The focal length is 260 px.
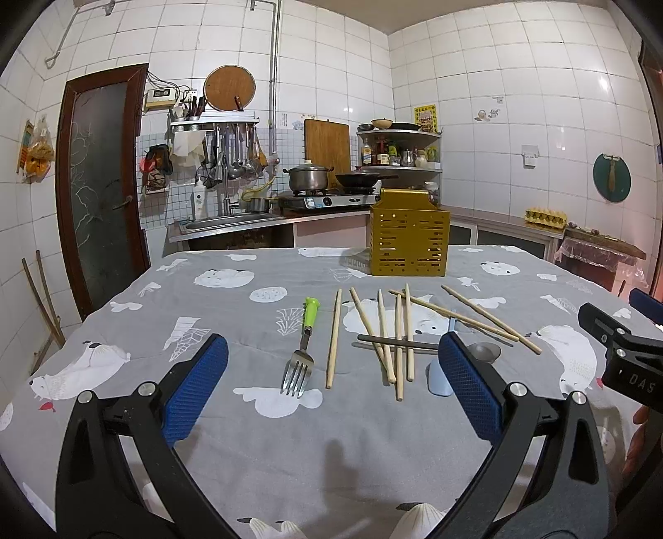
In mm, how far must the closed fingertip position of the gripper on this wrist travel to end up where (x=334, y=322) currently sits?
193

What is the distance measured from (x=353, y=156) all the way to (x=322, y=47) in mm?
1084

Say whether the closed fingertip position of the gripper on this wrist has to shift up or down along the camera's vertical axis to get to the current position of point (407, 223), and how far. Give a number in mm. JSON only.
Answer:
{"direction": "up", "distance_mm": 111}

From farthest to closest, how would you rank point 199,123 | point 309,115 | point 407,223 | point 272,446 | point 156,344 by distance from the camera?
point 309,115, point 199,123, point 407,223, point 156,344, point 272,446

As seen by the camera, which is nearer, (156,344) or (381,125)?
(156,344)

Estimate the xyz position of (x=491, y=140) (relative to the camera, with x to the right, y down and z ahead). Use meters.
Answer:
(1.278, -0.989, 1.584)

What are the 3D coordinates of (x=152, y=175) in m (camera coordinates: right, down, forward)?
(-0.996, -0.497, 1.108)

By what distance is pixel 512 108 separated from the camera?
1332 millimetres

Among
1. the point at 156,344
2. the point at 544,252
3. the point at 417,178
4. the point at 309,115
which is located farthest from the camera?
the point at 417,178

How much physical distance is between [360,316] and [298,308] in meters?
0.091

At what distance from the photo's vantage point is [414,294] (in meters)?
0.400

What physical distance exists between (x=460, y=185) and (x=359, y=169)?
901mm

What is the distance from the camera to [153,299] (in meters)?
0.359

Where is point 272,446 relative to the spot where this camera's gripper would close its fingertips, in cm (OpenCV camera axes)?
(-4.4, 10.0, 2.1)

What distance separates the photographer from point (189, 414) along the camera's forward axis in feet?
0.220

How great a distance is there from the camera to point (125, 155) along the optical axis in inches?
42.78

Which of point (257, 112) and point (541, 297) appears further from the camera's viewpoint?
point (257, 112)

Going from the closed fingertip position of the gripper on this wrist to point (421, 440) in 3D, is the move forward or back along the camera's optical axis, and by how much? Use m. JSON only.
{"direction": "forward", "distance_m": 0.021}

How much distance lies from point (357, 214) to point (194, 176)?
1.085m

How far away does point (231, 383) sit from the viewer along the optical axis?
0.213 meters

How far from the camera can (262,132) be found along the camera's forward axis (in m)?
1.585

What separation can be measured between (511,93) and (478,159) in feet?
2.238

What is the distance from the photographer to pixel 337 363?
250 mm

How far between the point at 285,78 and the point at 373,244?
180.2cm

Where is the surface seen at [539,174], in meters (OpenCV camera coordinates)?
(1.527, -0.659, 1.334)

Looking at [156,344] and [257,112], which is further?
[257,112]

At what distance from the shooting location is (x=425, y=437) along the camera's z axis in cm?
15.4
